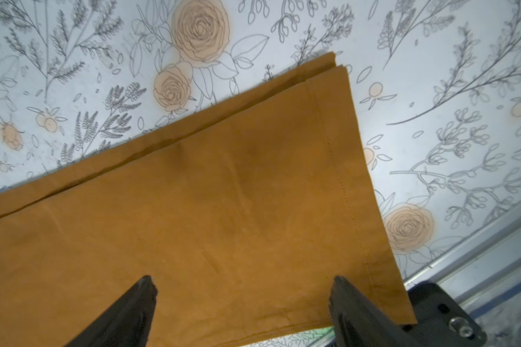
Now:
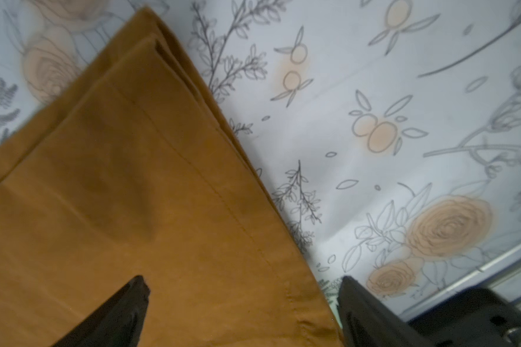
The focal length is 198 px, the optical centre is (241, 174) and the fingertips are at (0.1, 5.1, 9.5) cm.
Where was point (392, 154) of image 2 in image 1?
[371, 169]
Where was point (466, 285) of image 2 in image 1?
[421, 279]
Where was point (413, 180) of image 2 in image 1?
[383, 189]
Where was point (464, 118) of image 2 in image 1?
[412, 152]
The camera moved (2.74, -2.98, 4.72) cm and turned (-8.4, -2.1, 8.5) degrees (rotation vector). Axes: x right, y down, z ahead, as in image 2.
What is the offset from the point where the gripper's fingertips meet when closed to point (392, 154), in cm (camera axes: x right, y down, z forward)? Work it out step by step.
In image 1: (371, 169)
Lens distortion: small
Corrected for the turn = (371, 169) rotated by (8.4, 2.1, -8.5) degrees = (380, 118)
Disparity in y = 118 - 154 = -36 px
Pixels from centre = 118 - 174 = -56 px
Depth = (focal length * move down - pixels from centre * move ahead) / disparity = (198 * (-2.98) - (-56) * 4.72) / (-36) = (-590.04 - (-264.32)) / (-36) = -325.72 / (-36) = 9.0 cm
Right of the camera = (x - centre x) * depth / focal length = (392 - 241) * 9.0 / 198 = 6.9 cm
Down from the camera = (y - centre y) * depth / focal length = (154 - 174) * 9.0 / 198 = -0.9 cm
From the fingertips = (right, down, depth) - fingertips = (6.9, -0.9, 9.0) - (0.1, 5.1, 9.5) = (6.8, -6.0, -0.5) cm
Between the fingers? no
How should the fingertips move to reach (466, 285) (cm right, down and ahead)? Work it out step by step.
In image 1: (421, 279)
Lens distortion: small
Corrected for the turn = (421, 279) rotated by (8.4, 2.1, -8.5) degrees = (436, 220)
Disparity in y = 220 - 285 = -65 px
Pixels from centre = 220 - 174 = 46 px
Depth = (focal length * move down - pixels from centre * move ahead) / disparity = (198 * (-2.98) - 46 * 4.72) / (-65) = (-590.04 - 217.12) / (-65) = -807.16 / (-65) = 12.4 cm
Right of the camera ~ 14.1 cm
Down from the camera ~ 6.5 cm
From the fingertips = (right, down, depth) - fingertips = (14.1, 6.5, 12.4) - (0.1, 5.1, 9.5) = (14.0, 1.4, 2.9) cm
Between the fingers? no
